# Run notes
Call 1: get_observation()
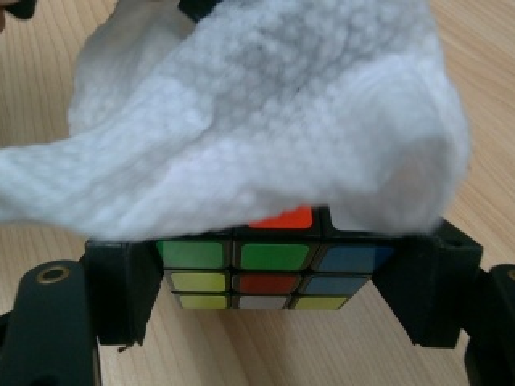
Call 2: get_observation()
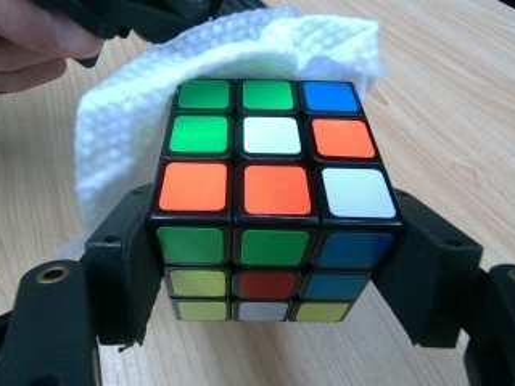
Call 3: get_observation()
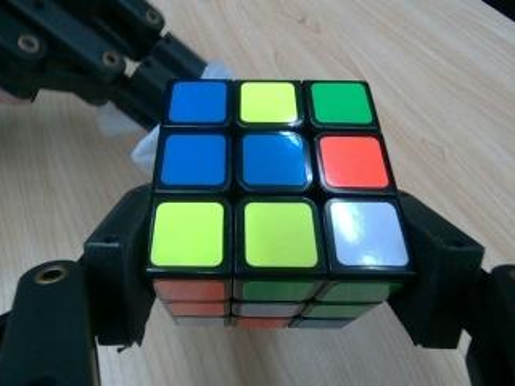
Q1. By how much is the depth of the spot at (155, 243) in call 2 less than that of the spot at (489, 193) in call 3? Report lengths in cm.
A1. 15.4cm

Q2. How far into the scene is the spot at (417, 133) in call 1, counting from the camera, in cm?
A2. 7.8cm

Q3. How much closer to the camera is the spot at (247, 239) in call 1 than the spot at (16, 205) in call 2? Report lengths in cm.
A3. 12.7cm

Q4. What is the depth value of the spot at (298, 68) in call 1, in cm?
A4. 8.0cm

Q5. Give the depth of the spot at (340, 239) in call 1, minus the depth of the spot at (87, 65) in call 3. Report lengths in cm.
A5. -2.6cm

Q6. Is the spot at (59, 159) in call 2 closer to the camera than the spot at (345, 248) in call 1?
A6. no

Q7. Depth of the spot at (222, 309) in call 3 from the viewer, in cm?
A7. 8.4cm

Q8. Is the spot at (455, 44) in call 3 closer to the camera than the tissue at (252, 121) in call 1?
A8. no

